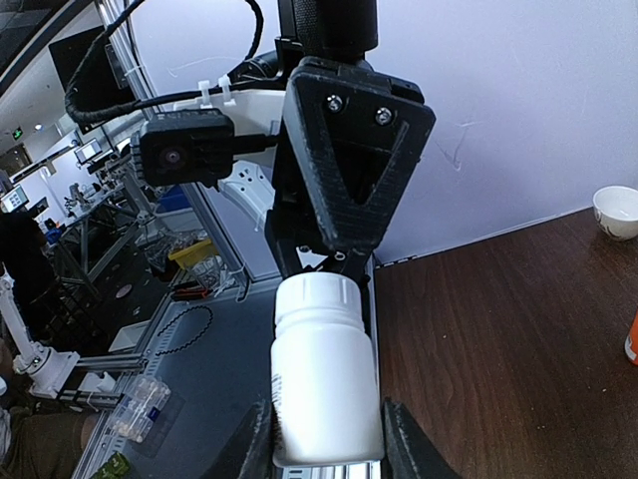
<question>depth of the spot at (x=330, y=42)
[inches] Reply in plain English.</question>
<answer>The camera sees the spot at (x=330, y=42) at a depth of 7 inches.</answer>
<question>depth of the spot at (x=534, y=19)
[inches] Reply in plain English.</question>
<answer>The camera sees the spot at (x=534, y=19) at a depth of 17 inches.</answer>
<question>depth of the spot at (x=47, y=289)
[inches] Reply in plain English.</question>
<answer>The camera sees the spot at (x=47, y=289) at a depth of 74 inches.</answer>
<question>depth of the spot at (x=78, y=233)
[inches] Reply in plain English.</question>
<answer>The camera sees the spot at (x=78, y=233) at a depth of 120 inches.</answer>
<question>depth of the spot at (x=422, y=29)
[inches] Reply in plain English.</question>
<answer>The camera sees the spot at (x=422, y=29) at a depth of 19 inches.</answer>
